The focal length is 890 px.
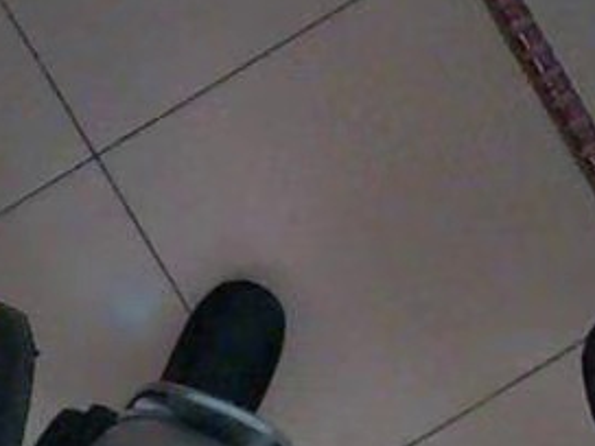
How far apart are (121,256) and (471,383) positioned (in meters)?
0.27

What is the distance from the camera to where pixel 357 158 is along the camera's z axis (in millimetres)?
640

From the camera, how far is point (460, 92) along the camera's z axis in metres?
0.64

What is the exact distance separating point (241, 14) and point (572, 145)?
25.6cm

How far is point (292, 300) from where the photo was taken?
2.100ft

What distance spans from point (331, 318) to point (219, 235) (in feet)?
0.33

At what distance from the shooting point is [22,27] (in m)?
0.62

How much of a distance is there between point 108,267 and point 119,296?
0.073ft

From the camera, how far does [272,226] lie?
2.090 ft

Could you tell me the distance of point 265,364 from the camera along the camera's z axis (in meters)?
0.63

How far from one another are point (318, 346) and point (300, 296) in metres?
0.04

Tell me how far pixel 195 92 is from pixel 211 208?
0.274 feet

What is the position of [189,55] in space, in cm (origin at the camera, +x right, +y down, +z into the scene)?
(-7.9, -11.9, 63.3)

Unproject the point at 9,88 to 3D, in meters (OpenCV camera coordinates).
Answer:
(-0.208, -0.097, 0.627)

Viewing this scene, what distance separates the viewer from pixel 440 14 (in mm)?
644

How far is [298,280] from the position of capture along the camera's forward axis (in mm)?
639

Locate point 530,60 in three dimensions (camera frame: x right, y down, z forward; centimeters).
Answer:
(16.5, -11.6, 65.2)

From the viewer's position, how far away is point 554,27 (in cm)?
64.1
